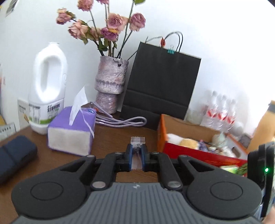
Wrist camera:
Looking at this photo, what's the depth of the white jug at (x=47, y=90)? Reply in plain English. About 11.0in from the camera.
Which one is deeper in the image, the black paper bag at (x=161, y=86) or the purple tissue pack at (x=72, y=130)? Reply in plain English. The black paper bag is the farther one.
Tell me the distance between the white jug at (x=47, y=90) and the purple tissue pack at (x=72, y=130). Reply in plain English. About 6.1in apart.
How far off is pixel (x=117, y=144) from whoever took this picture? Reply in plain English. Roughly 13.8in from the viewpoint.
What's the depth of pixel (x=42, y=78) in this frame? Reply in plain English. 9.8in.
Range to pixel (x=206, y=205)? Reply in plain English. Maybe 1.6in.
